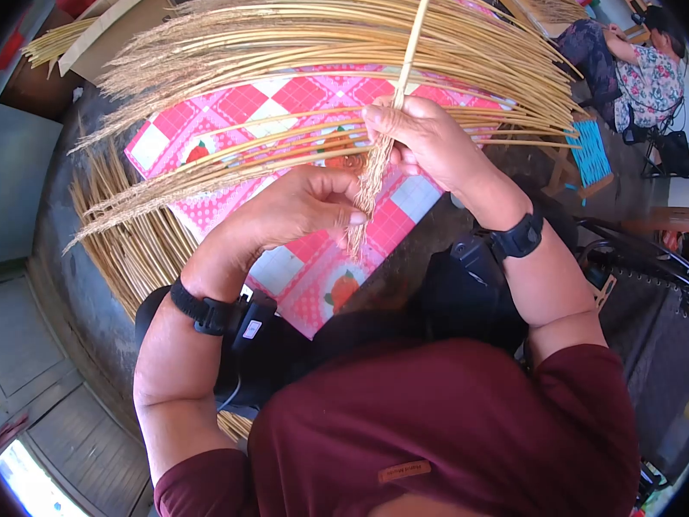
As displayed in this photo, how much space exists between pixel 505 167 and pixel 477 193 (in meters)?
0.73

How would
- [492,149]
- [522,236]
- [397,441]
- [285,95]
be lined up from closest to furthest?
[397,441] < [522,236] < [285,95] < [492,149]

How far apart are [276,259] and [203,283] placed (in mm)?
152

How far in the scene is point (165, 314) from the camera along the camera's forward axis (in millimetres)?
205

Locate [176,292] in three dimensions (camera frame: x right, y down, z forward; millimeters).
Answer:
(-156, 31, 209)

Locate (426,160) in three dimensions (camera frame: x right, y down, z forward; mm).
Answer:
(64, -77, 190)

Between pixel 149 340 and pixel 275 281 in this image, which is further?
pixel 275 281

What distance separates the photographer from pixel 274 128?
338 millimetres

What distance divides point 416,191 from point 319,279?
0.19 m

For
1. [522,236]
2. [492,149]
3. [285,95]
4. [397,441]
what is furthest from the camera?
[492,149]

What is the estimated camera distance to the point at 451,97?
0.36m

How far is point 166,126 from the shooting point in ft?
1.03

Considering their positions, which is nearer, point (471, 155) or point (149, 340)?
point (471, 155)

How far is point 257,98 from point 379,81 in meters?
0.19

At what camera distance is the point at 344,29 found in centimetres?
29.6

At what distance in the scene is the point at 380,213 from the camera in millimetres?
366

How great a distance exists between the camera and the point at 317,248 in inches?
14.28

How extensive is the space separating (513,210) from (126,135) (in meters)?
0.99

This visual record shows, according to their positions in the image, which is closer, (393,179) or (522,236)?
(522,236)

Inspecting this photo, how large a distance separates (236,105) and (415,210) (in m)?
0.31

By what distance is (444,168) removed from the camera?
0.19 m

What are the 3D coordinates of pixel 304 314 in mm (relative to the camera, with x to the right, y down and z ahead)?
(-58, 81, 372)

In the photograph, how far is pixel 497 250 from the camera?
23.0 centimetres
